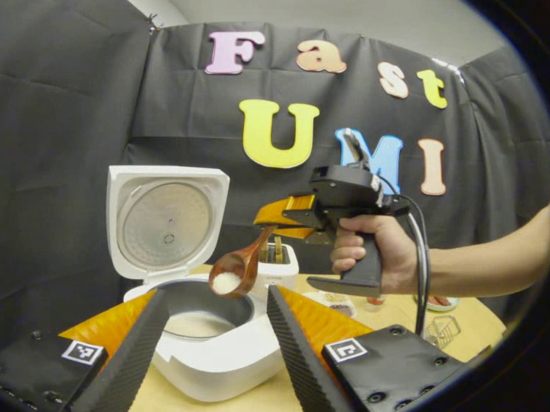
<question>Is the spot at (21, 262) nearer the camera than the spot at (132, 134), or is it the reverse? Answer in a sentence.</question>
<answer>Between the spot at (21, 262) and the spot at (132, 134), the lens is nearest to the spot at (21, 262).</answer>
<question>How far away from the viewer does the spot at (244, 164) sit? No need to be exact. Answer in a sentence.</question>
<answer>From the viewpoint of this photo, the spot at (244, 164) is 96 centimeters away.</answer>
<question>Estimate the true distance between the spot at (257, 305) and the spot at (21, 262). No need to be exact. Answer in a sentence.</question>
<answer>The straight-line distance between the spot at (257, 305) and the spot at (21, 262) is 76 centimeters.</answer>
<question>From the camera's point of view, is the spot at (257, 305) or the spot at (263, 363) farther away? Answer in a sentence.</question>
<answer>Of the spot at (263, 363) and the spot at (257, 305), the one sitting further away is the spot at (257, 305).</answer>
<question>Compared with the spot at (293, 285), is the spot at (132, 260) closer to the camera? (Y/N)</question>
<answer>Y</answer>
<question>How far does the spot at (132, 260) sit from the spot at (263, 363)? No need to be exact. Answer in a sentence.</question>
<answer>The distance from the spot at (263, 363) to the spot at (132, 260) is 31 centimeters.</answer>
